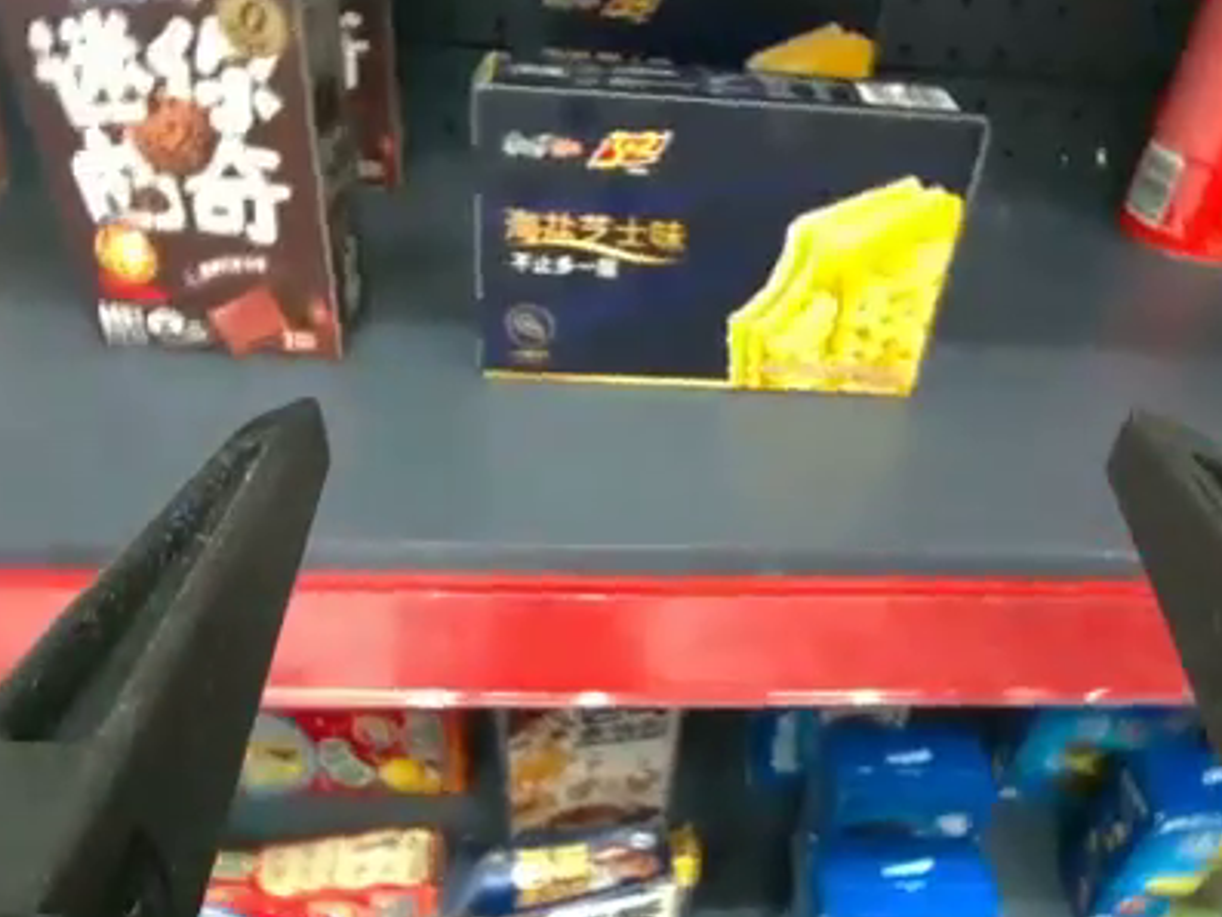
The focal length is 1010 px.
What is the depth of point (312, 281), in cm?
35.8
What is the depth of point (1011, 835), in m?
0.680
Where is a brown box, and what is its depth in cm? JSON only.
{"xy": [164, 23], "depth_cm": 30.4}
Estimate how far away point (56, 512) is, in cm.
31.0
